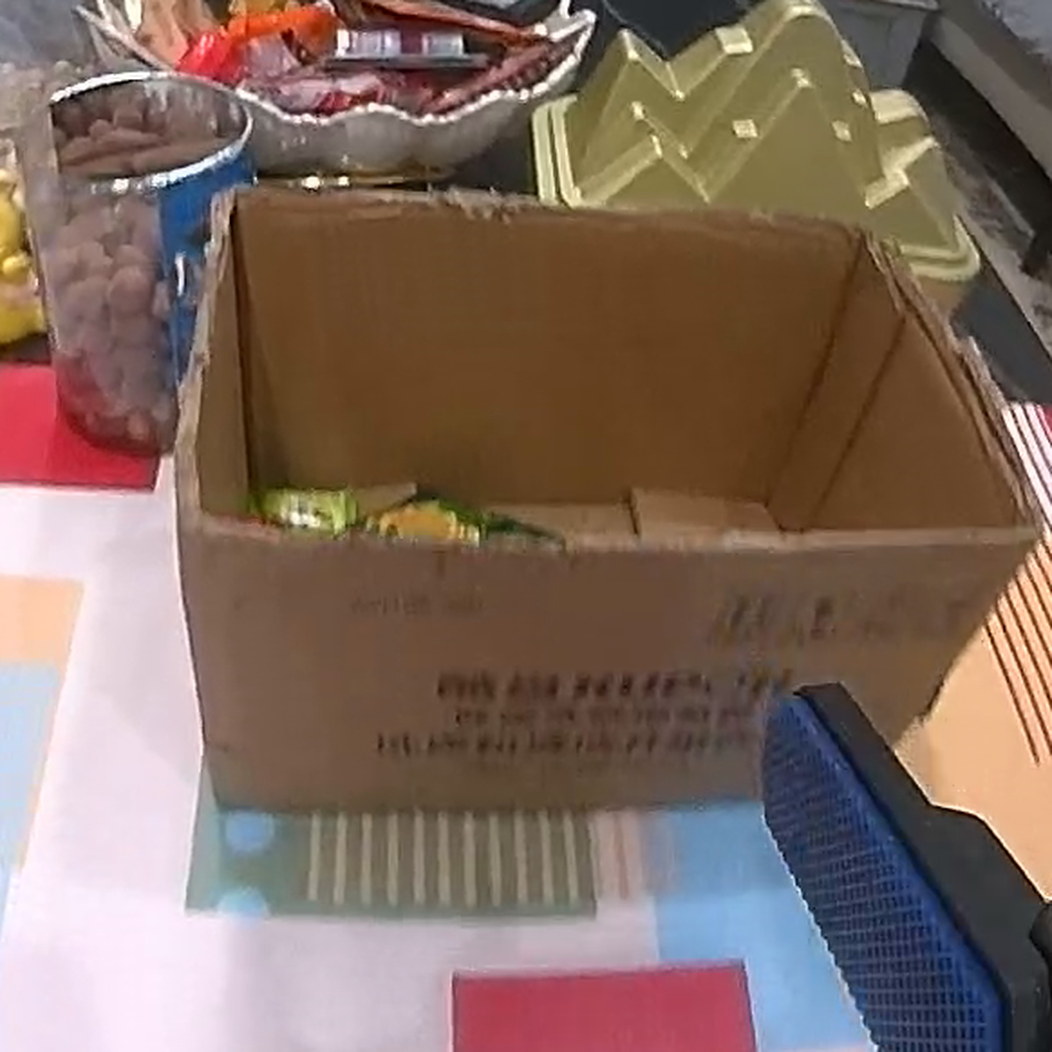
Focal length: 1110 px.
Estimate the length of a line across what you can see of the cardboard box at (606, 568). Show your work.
Actual size ≈ 20.0 cm
Opposite edges: (604, 213), (608, 804)
Size in the image = √((608 - 604)² + (804 - 213)²) = 591 px
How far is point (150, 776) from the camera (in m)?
0.371
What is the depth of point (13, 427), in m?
0.503
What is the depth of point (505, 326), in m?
0.399
